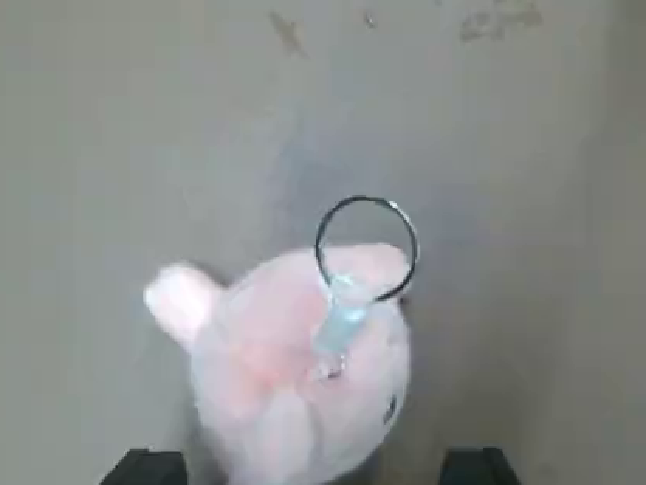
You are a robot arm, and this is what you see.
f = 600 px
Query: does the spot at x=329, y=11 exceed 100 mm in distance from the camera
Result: yes
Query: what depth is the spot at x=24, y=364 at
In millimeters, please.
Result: about 242 mm
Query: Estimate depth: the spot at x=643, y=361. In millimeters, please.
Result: about 239 mm
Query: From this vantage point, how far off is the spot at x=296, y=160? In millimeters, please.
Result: about 253 mm
